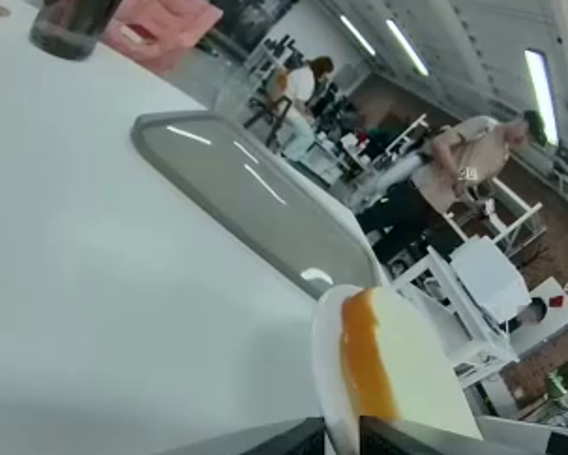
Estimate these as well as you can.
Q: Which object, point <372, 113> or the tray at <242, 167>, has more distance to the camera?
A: point <372, 113>
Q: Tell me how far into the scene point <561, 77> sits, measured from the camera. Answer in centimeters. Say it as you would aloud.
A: one hundred ninety-six centimetres
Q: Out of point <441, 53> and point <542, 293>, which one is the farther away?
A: point <441, 53>
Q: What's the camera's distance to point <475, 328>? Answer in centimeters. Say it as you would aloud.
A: ninety-seven centimetres
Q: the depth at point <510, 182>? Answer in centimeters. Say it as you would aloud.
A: three hundred forty-three centimetres
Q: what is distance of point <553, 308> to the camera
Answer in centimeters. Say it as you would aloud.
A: two hundred one centimetres
